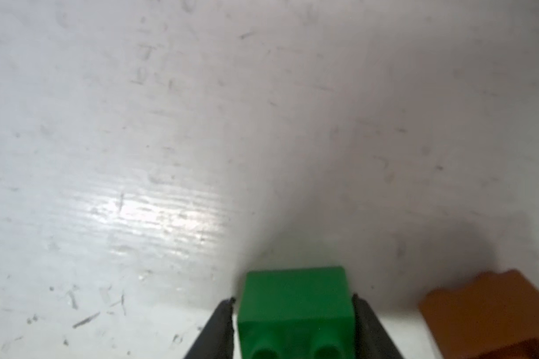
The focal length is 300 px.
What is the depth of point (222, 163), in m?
0.087
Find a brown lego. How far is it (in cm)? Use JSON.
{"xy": [502, 334], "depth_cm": 7.6}
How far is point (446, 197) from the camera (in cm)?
8.9
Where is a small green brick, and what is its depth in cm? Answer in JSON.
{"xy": [296, 308], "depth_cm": 8.2}
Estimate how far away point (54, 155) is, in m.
0.087
